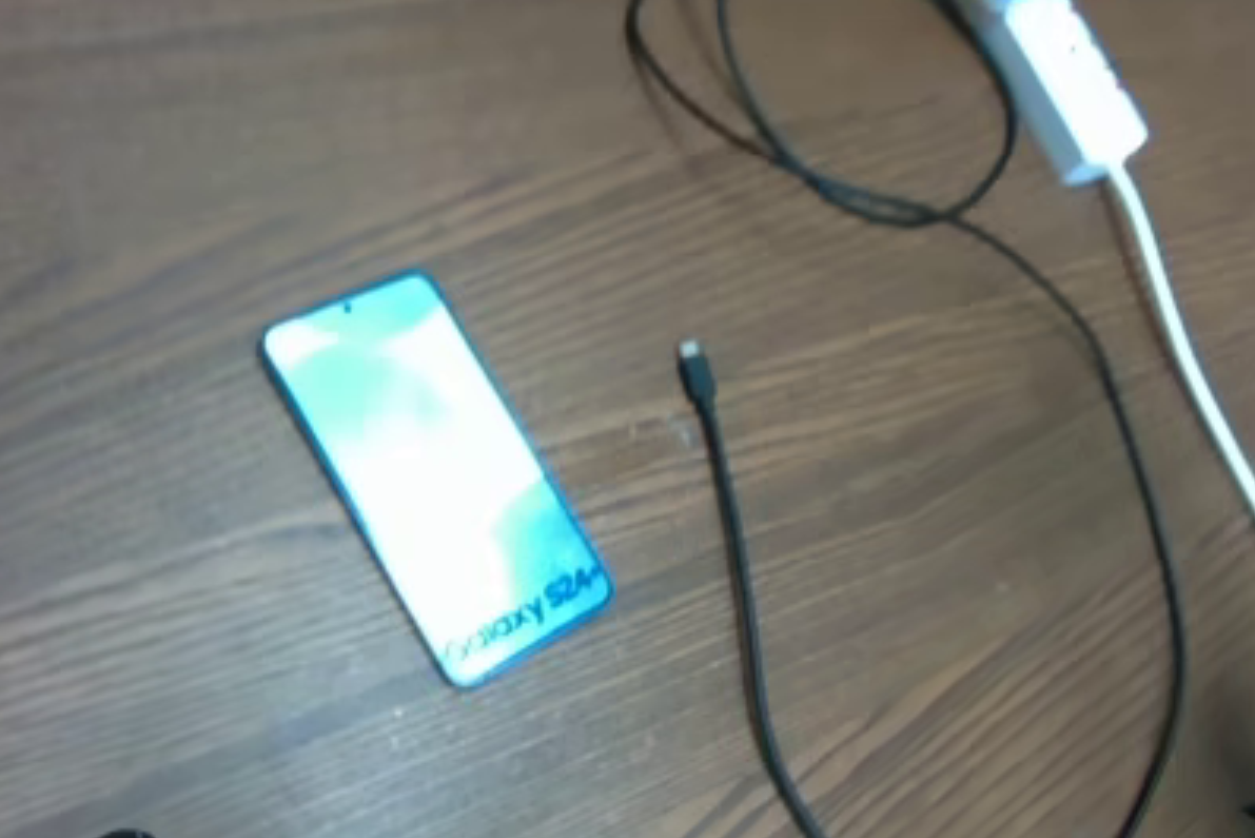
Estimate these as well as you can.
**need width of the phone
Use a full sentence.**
The phone has a width of 0.07 meters.

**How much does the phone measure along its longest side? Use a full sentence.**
End to end, the phone spans about 0.16 meters.

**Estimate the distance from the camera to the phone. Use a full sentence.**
The phone has a depth from the camera of 0.40 meters.

